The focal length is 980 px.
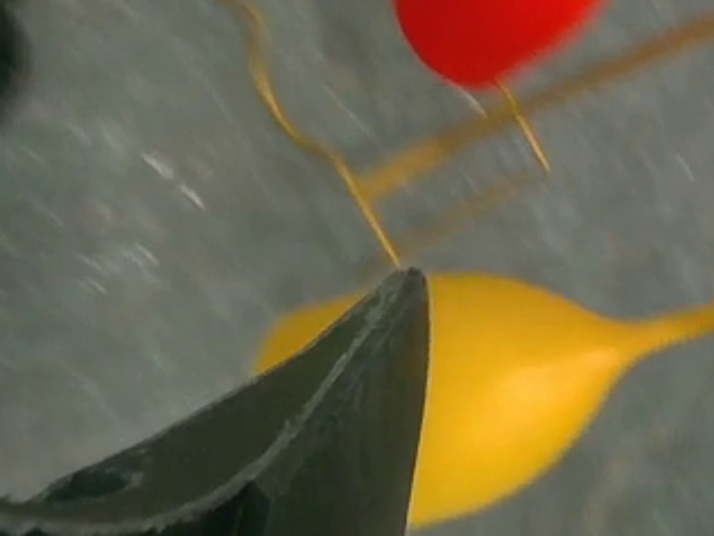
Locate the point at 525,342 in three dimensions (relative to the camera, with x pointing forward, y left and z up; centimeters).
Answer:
(29.7, -5.1, -2.3)

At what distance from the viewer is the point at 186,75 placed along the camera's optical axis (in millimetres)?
610

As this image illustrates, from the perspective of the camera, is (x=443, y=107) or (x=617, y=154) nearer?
(x=443, y=107)

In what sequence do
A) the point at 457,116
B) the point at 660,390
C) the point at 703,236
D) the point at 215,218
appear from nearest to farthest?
the point at 215,218 → the point at 457,116 → the point at 660,390 → the point at 703,236

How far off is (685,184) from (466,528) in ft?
1.167

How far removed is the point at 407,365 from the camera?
5.07 inches

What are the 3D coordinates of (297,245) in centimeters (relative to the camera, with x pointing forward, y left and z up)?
(62.8, 3.3, 1.5)

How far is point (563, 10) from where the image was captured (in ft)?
1.379

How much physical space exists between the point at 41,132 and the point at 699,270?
51.8 cm

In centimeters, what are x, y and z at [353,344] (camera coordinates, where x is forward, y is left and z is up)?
(11.1, 0.0, -0.8)

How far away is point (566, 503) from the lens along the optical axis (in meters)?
0.695

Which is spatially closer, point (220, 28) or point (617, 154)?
point (220, 28)

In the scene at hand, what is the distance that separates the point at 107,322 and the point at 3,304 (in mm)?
50

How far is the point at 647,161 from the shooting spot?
0.793 meters

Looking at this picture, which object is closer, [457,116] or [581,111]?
[457,116]

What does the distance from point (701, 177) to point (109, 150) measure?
1.638ft

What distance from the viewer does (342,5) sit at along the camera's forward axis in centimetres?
67.0

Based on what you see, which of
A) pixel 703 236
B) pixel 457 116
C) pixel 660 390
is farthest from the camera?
pixel 703 236

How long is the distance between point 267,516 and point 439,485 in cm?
23.6

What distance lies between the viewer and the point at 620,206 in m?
0.768

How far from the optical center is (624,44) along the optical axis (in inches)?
31.71

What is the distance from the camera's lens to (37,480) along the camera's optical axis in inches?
21.31

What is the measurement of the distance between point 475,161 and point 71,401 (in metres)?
0.305
